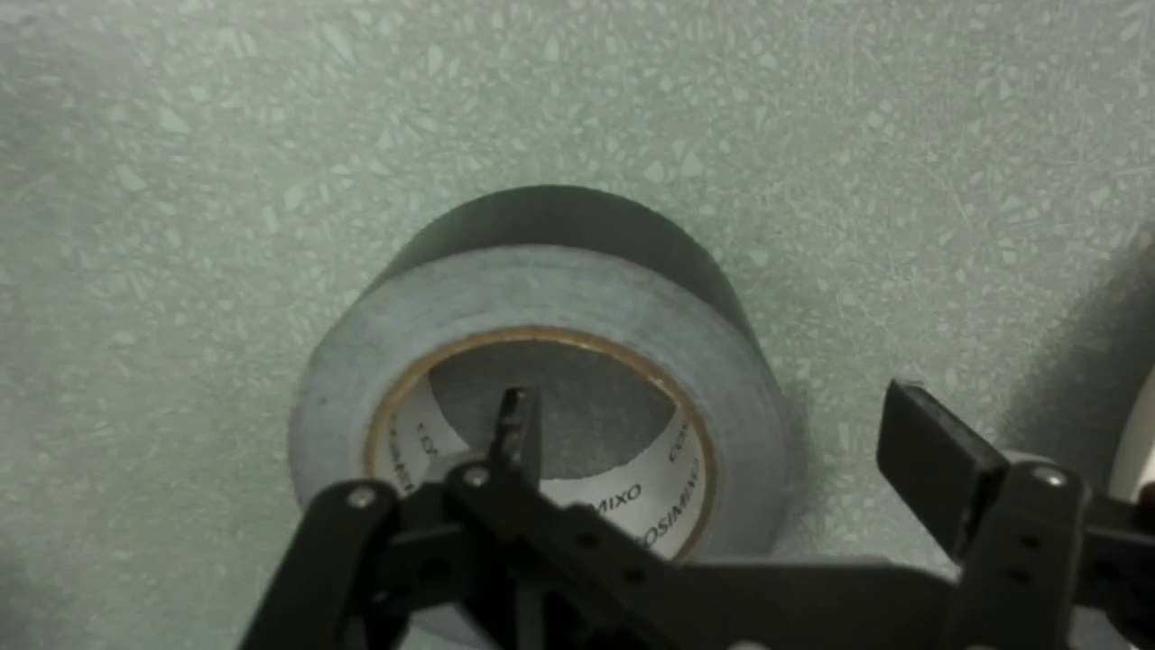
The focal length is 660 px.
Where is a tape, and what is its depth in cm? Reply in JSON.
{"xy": [551, 290], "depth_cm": 11.9}
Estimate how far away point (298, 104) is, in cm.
16.5
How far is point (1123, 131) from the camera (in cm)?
16.3
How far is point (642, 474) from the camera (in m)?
0.206
